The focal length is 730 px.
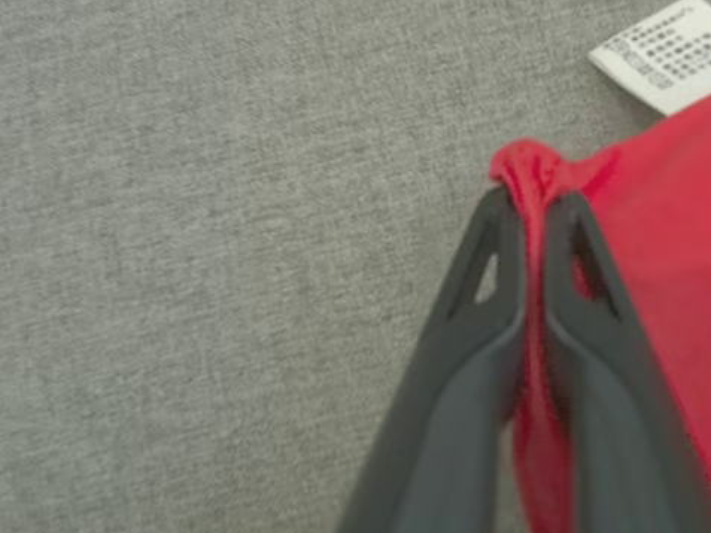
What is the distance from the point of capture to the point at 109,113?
0.529ft

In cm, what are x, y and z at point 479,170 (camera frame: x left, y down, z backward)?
(-2.4, -1.9, -14.3)

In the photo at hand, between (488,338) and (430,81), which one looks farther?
(430,81)

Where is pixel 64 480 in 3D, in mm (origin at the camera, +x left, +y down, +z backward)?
(53, 39, -154)

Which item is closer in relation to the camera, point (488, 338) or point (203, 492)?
point (488, 338)

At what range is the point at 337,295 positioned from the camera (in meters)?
0.147

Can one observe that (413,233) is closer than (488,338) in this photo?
No

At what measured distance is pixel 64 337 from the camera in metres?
0.157

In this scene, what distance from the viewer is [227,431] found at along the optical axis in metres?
0.149

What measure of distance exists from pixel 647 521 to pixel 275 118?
114 millimetres

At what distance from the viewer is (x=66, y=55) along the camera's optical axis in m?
0.165

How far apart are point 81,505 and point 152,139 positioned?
0.233 ft

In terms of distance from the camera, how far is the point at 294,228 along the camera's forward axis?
5.89 inches

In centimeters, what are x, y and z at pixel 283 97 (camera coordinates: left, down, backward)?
(1.5, -3.5, -15.4)

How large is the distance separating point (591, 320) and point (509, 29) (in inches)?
3.38

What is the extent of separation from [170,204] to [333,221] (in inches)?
1.30

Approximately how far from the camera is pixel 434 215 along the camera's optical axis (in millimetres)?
144

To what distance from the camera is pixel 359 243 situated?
5.78 inches

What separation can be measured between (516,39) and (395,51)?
25mm

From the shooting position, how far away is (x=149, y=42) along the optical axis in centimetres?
16.2

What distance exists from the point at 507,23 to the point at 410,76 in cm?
2.3
